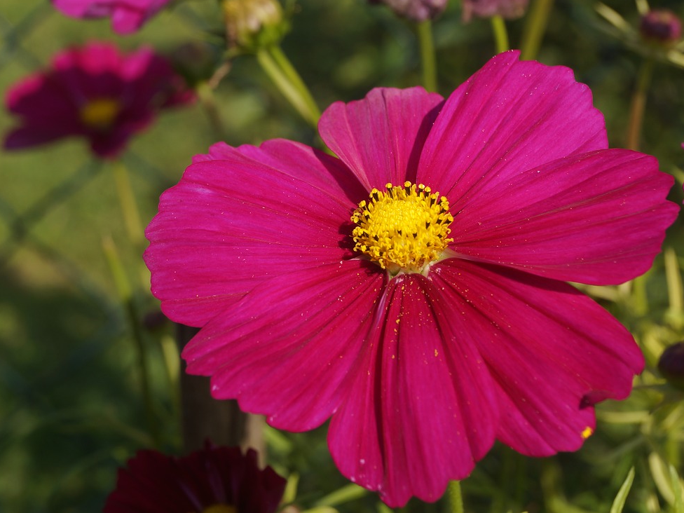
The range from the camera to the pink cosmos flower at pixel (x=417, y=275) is 22.8cm.
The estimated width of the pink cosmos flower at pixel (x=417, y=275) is 7.5cm.
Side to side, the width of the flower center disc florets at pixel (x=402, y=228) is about 1.6cm.
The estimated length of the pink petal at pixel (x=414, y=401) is 3.1cm.
